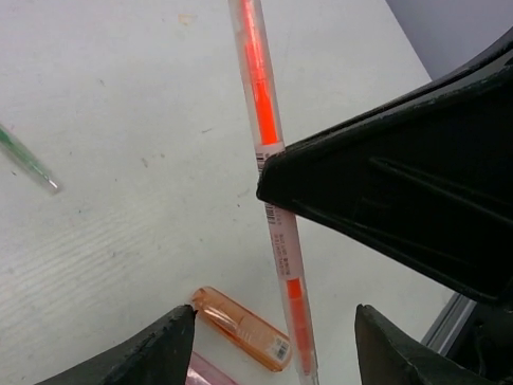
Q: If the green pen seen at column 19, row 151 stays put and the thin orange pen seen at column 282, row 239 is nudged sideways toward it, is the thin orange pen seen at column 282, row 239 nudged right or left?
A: left
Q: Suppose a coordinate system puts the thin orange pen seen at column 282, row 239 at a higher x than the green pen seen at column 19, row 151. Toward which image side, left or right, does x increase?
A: right
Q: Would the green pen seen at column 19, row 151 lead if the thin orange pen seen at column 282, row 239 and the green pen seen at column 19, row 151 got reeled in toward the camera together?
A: no
